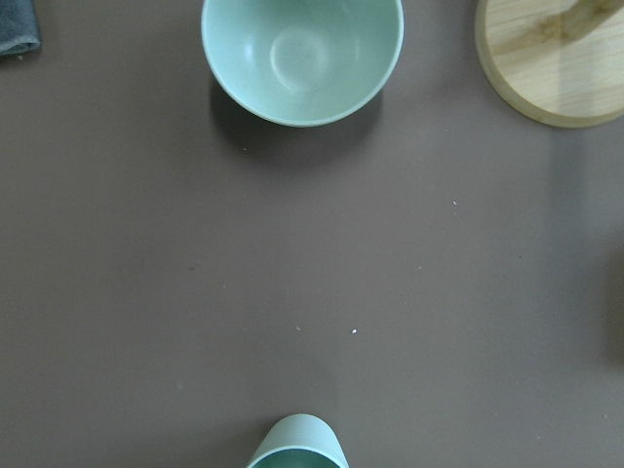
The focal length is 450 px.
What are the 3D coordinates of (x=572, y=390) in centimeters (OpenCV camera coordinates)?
(19.9, 12.1, 34.4)

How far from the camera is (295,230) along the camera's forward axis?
13.80 inches

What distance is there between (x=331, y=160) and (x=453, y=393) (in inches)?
7.99

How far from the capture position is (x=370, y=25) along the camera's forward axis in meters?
0.32

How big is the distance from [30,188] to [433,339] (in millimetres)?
336

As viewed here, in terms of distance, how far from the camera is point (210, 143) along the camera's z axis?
0.35 metres

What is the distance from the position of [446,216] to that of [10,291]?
1.133 ft

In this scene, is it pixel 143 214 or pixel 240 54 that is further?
pixel 143 214

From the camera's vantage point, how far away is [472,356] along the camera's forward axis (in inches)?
13.63

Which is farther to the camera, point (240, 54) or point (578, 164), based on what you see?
point (578, 164)

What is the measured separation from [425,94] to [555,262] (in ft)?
0.54

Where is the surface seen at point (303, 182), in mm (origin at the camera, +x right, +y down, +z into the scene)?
(-7, -39, 351)

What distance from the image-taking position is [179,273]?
0.35m

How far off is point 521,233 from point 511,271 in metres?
0.03

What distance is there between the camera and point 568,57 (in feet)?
1.10

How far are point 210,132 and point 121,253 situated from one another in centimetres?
11.8

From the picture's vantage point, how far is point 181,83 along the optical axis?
35.3cm

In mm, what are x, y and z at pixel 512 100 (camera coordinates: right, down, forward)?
(152, -101, 344)

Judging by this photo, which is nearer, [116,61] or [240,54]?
[240,54]

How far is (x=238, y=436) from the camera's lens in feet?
1.14

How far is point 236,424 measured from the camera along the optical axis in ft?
1.14
